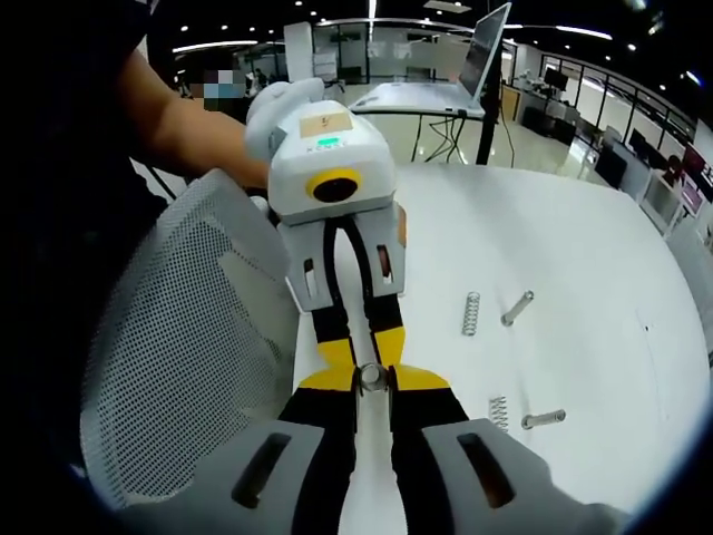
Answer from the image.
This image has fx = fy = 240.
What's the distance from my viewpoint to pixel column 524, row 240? 12.8 inches.
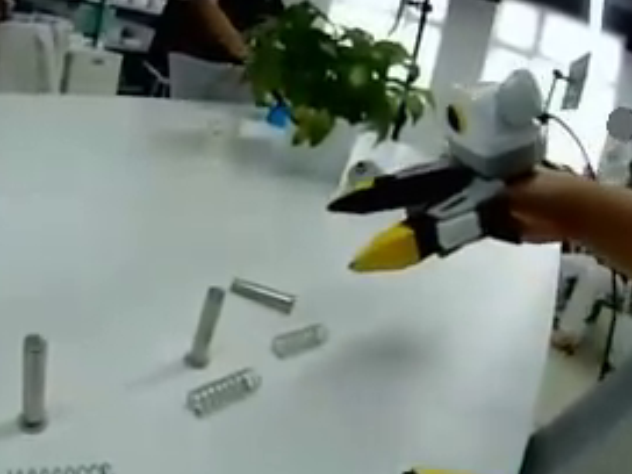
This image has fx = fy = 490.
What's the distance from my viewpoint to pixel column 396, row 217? 34.3 inches.
